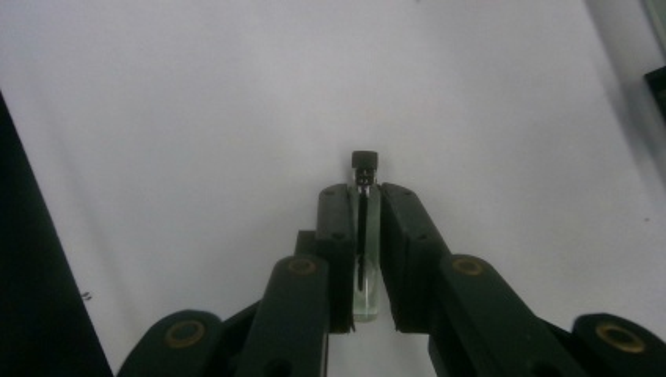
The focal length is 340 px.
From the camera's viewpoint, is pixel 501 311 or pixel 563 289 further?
pixel 563 289

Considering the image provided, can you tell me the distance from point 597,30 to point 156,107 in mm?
157

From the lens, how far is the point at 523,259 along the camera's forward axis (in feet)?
0.39

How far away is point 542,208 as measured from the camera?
118 millimetres

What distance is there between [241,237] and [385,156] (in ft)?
0.19

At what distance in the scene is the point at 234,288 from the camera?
0.394 ft

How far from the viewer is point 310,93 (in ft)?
0.39

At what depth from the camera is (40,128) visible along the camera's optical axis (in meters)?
0.12

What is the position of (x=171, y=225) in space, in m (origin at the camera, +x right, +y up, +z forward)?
(-0.057, -0.013, 0.121)

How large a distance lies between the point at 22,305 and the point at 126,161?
2.51 inches

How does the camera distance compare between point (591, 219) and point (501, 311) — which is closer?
point (501, 311)

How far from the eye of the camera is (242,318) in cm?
6.3

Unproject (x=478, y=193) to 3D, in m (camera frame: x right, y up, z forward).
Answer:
(0.051, -0.002, 0.118)

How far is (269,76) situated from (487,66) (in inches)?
3.01

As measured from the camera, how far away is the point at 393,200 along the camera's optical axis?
89mm

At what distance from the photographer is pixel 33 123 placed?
0.12m

